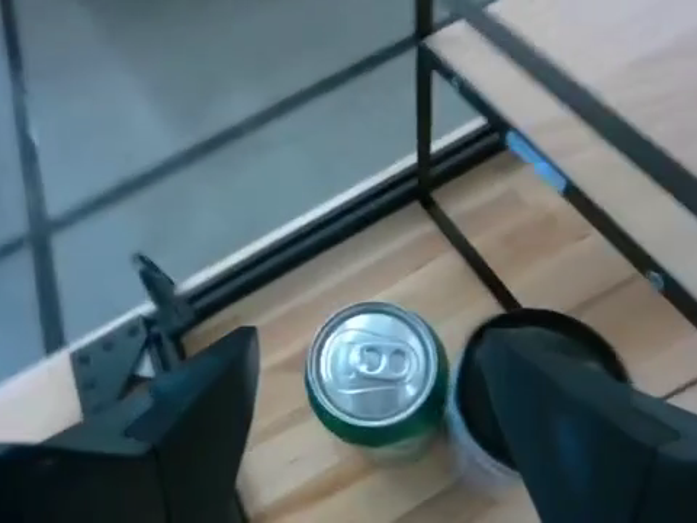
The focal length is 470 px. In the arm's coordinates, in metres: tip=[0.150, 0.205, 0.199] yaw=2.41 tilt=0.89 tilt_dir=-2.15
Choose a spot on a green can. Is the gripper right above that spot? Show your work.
Green can: at (376, 371)
Going straight down, the gripper lands at: (398, 432)
Offset right in the picture ≈ -0.007 m
Offset up in the picture ≈ 0.024 m
Picture right, in the arm's axes = (cos(yaw), sin(yaw)) = (cos(2.41), sin(2.41)) = (-0.744, 0.668)
Picture up, in the arm's axes = (-sin(yaw), cos(yaw)) = (-0.668, -0.744)
Move = offset right × picture right + offset up × picture up = -0.007 × (-0.744, 0.668) + 0.024 × (-0.668, -0.744) = (-0.011, -0.023) m
Goal = tip + move = (0.150, 0.205) + (-0.011, -0.023) = (0.139, 0.182) m
Distance to move = √((-0.011)² + (-0.023)²) = 0.025 m
Lined up (within 0.02 m)? 0.025 ≥ 0.02, so no
